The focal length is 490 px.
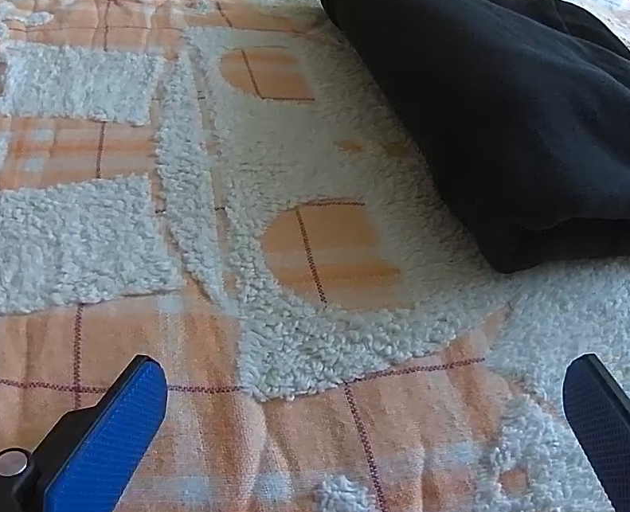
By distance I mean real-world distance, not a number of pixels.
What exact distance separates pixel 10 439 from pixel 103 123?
0.480 feet

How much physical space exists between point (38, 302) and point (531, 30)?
0.248 metres

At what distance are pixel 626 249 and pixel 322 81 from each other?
0.177m

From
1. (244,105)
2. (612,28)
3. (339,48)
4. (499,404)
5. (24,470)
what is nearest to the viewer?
(24,470)

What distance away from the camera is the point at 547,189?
0.144m

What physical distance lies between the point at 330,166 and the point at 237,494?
0.457ft

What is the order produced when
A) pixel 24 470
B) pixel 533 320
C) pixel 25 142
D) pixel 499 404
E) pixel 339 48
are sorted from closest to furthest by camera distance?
1. pixel 24 470
2. pixel 499 404
3. pixel 533 320
4. pixel 25 142
5. pixel 339 48

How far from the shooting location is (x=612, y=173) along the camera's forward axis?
0.499ft

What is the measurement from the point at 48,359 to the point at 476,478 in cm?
13.2

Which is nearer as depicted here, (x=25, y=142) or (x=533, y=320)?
(x=533, y=320)

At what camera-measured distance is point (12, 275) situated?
14.9 centimetres

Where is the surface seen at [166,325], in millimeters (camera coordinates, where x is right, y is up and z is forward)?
(-46, -22, 147)

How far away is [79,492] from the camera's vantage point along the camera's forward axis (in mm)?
72

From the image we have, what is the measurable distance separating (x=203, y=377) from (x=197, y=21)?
235 mm

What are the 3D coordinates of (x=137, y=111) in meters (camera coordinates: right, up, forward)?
(-0.085, 0.067, 0.215)

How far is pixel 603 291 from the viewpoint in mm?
178

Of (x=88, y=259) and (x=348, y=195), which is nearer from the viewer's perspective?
(x=88, y=259)

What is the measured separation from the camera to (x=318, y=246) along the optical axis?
0.177 m

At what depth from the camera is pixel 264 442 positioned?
0.128 meters

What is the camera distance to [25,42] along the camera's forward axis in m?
0.238

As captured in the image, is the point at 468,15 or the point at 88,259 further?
the point at 468,15

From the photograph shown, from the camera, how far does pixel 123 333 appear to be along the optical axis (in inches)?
5.60

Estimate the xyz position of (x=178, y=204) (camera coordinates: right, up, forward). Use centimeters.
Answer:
(-5.3, 1.9, 18.2)
